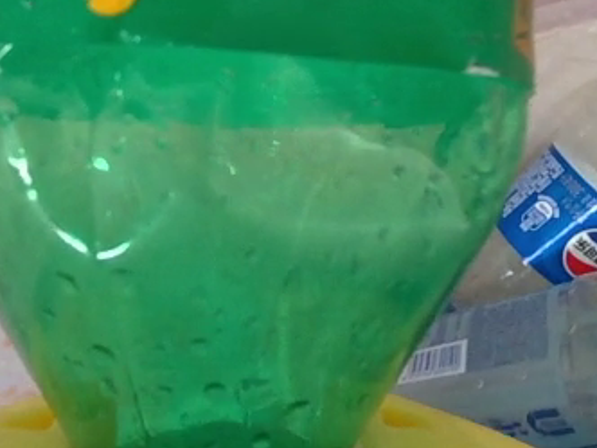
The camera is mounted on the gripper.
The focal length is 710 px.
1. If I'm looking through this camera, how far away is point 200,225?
roughly 57 mm
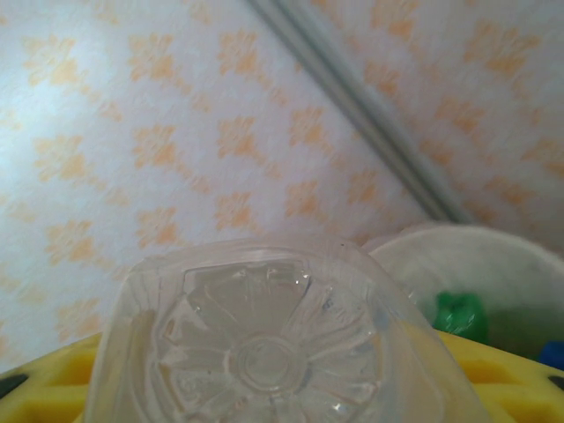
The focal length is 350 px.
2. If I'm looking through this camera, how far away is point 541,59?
roughly 238 mm
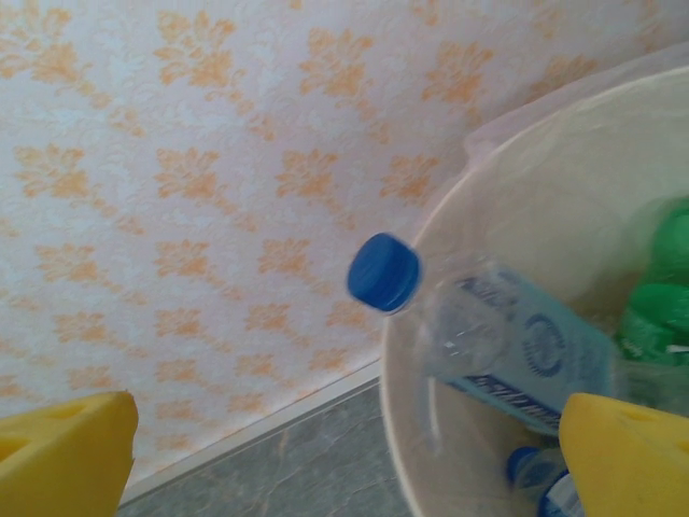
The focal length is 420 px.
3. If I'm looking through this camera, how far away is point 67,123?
roughly 286 mm
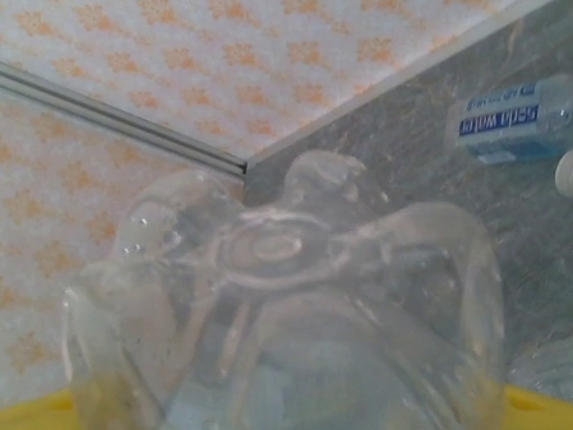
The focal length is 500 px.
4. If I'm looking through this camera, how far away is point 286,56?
roughly 692 mm
